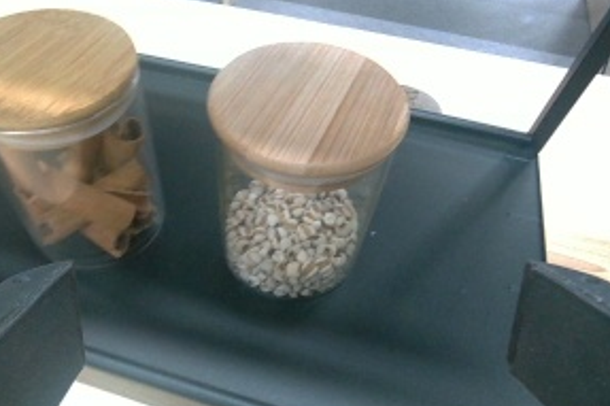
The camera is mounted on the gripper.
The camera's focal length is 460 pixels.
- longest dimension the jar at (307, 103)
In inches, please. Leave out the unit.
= 4.0
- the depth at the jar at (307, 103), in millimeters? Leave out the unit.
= 155
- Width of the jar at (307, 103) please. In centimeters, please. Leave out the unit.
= 5.6
